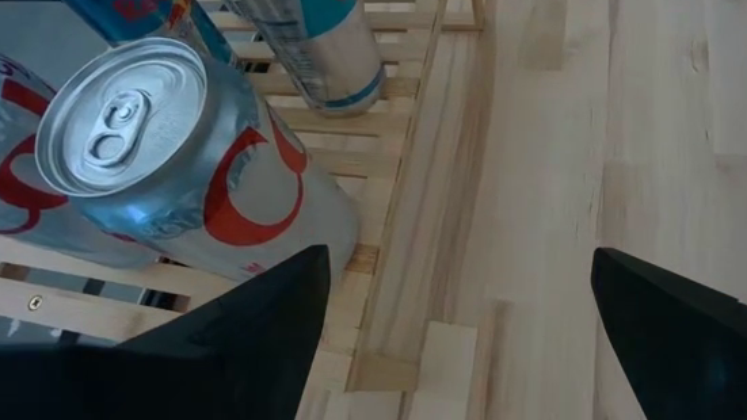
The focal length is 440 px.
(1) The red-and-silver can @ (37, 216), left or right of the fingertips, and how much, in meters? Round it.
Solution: Left by 0.17 m
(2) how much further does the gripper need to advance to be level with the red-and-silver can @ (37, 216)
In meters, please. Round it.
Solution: 0.07 m
